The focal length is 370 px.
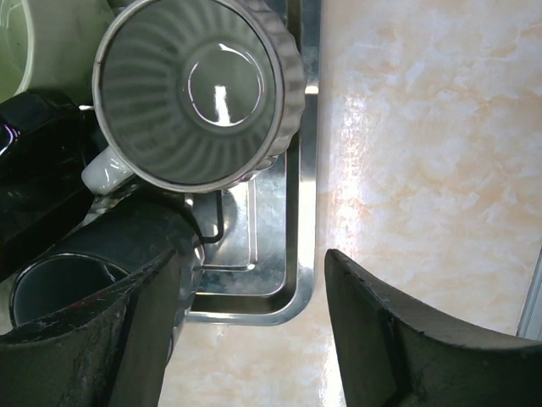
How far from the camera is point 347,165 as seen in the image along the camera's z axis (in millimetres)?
243

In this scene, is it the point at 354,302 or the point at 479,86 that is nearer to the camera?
the point at 354,302

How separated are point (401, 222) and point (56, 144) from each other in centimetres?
21.5

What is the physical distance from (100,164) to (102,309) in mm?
116

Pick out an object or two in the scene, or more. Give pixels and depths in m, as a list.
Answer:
- dark teal-grey mug [63, 284]: 0.188 m
- ribbed grey mug [195, 89]: 0.228 m

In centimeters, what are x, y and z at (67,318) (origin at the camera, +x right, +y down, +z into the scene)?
(-4.4, 2.5, 7.8)

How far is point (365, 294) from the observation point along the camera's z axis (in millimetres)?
97

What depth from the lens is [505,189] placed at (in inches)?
9.47

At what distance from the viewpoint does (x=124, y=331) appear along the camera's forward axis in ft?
0.271

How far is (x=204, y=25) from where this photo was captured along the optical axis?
0.700 feet

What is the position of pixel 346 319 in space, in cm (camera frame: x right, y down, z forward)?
(2.3, 3.6, 11.4)

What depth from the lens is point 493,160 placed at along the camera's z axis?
235mm

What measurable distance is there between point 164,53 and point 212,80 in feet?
0.104

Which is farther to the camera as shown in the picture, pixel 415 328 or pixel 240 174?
pixel 240 174

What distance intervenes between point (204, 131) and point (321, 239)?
110mm

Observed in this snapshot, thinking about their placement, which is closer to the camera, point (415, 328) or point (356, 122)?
point (415, 328)

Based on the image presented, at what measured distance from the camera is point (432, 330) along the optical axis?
2.86 inches

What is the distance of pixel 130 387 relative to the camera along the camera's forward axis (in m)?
0.088
